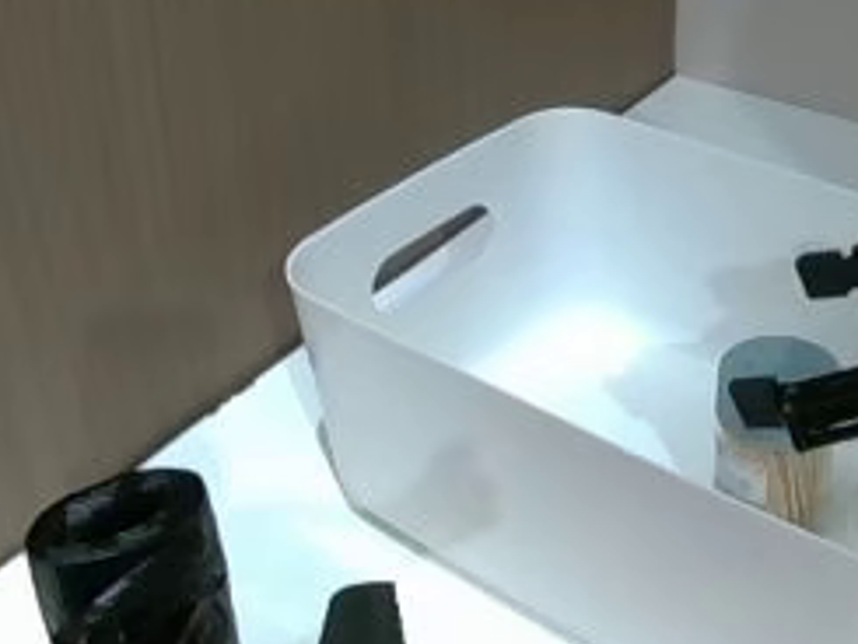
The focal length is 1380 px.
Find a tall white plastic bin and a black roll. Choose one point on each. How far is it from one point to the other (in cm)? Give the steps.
Tall white plastic bin: at (628, 236), depth ≈ 68.5 cm
Black roll: at (127, 561), depth ≈ 34.5 cm
Difference across the image ≈ 14.0 cm
Depth difference = 68.5 − 34.5 = 34.0 cm
Straight-line distance = √(difference across the image² + depth difference²) = √(14.0² + 34.0²) = 36.8 cm
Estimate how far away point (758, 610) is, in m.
0.447
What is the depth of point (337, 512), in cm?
59.2
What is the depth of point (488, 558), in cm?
53.9
